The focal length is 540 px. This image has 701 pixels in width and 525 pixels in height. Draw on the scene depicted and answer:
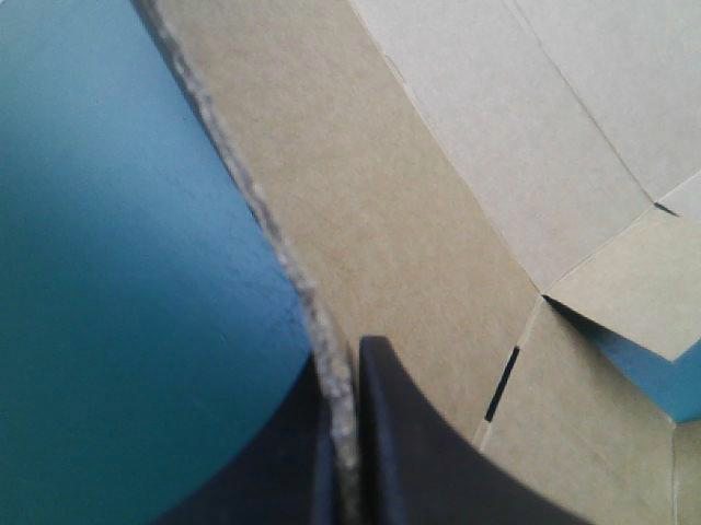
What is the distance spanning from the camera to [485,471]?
0.07 m

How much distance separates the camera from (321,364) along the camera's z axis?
0.333 feet

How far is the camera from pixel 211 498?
6.4 cm

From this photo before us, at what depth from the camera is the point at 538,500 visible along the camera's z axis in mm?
61

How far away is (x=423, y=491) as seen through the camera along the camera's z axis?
0.06 m

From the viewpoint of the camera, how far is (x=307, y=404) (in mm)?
88

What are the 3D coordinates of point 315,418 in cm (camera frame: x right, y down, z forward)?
(-0.5, 2.8, 8.4)

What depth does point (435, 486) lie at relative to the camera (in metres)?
0.07

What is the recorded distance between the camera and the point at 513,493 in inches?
2.49

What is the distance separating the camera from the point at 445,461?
0.07 metres

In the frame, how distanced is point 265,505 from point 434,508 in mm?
19

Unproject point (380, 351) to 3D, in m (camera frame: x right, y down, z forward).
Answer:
(0.007, 0.023, 0.107)

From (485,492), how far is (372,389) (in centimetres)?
3.2

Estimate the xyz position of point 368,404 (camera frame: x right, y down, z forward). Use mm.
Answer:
(4, 29, 94)
